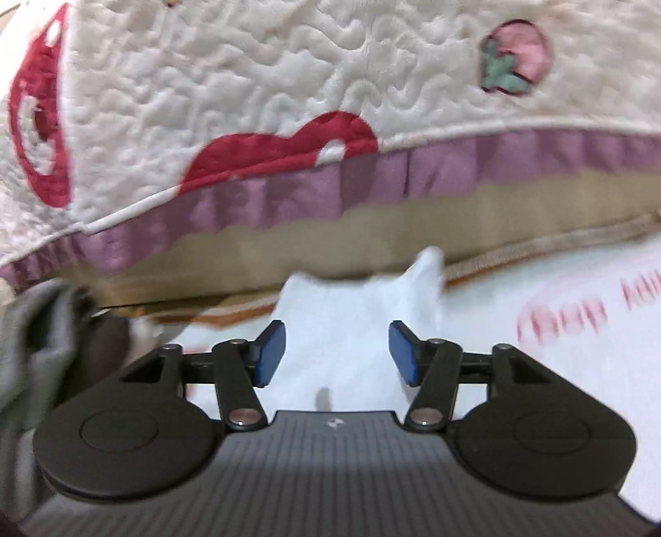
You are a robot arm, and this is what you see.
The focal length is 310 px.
Between the white garment at (351,330) and pixel (402,340), the one that comes first in depth is pixel (402,340).
Taking depth into account, the white garment at (351,330) and pixel (571,287) are 18 cm apart.
distance from pixel (402,340) to pixel (250,72) is roughly 20 cm
From the viewpoint of this photo, pixel (353,323) is 23 cm away.
Taking depth into account, pixel (148,58) and pixel (467,205) are 30 cm apart.
